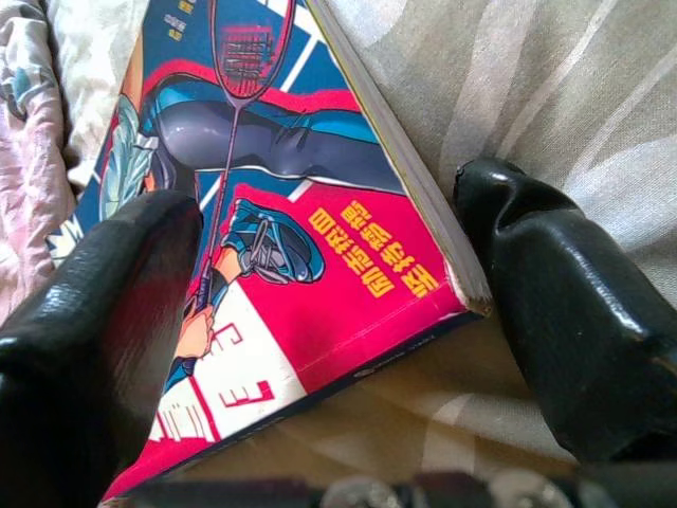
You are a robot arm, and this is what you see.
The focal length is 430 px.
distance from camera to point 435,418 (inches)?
4.0 in
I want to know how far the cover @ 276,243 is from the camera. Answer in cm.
11.3 cm
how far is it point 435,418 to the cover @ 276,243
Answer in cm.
5.9 cm
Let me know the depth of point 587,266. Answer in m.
0.061 m
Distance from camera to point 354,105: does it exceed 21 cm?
Nope
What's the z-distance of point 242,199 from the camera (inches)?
4.9 in
